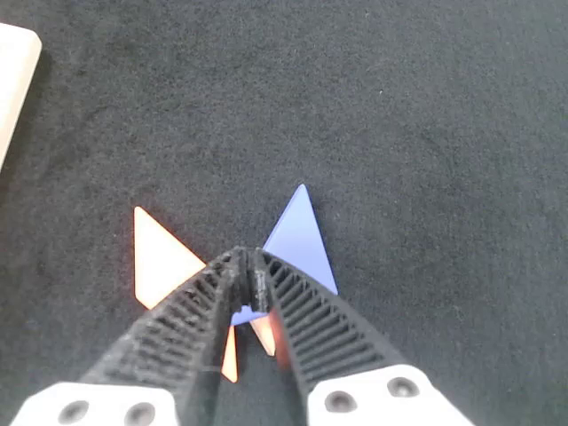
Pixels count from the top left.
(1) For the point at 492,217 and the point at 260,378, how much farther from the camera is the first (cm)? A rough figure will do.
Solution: ~4 centimeters
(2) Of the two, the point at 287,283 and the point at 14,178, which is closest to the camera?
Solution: The point at 287,283
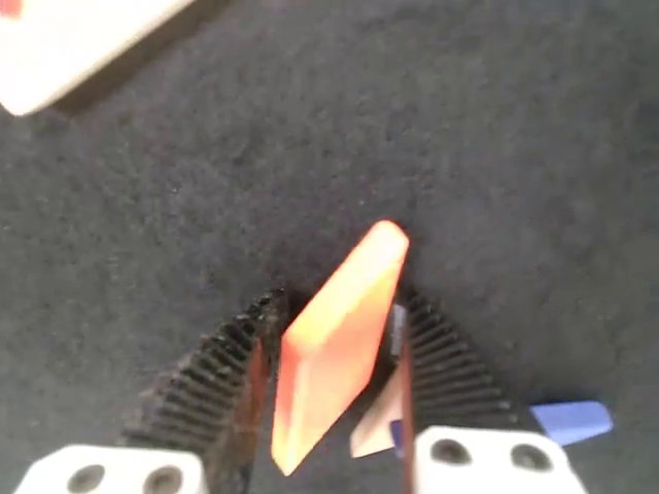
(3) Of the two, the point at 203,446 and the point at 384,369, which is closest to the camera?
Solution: The point at 203,446
